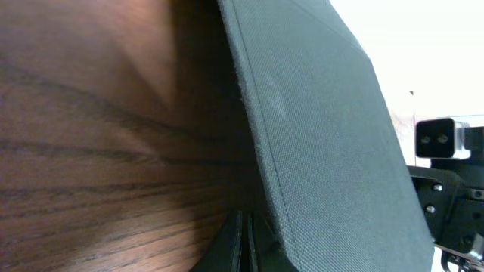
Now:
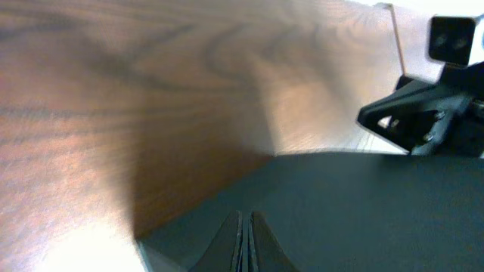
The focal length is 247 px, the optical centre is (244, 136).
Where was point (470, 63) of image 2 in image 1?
moved
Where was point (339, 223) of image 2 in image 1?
out of view
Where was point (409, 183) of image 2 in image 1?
out of view
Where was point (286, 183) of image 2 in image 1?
out of view
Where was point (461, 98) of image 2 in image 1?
moved
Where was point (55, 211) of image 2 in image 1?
out of view
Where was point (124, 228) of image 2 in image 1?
out of view
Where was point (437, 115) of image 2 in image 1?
moved
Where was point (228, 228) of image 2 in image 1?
on the gripper
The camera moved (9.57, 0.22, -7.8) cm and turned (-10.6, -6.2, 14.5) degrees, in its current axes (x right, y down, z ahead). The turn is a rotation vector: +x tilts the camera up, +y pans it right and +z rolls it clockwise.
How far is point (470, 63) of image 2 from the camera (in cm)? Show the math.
Match in image 1: it moved, so can't triangulate
Estimated depth ≈ 19.7 cm
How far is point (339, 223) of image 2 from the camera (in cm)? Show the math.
Match in image 1: out of view, so can't triangulate
Estimated depth ≈ 17.1 cm
